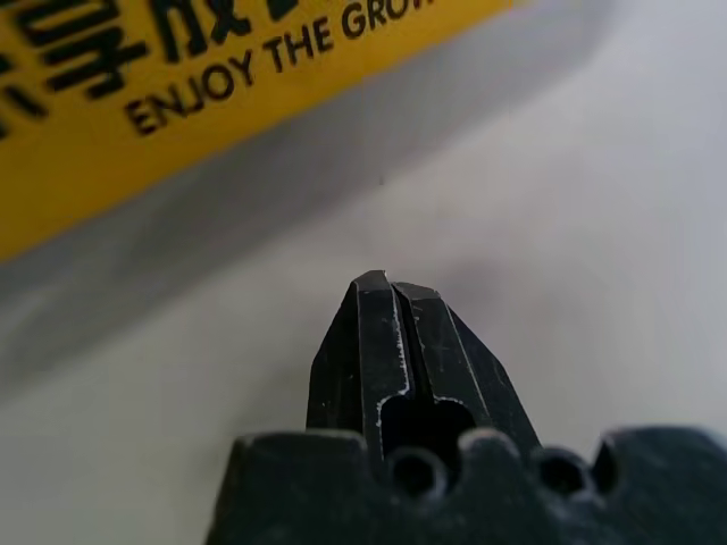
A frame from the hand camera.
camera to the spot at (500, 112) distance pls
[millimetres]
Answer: ~139 mm
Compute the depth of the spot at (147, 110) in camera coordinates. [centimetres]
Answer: ~8.2 cm
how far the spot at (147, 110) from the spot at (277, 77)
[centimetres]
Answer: ~2.6 cm
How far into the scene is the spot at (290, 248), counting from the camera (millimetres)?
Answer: ~122 mm
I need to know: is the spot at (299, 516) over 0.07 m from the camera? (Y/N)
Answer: N
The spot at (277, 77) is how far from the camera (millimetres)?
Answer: ~91 mm
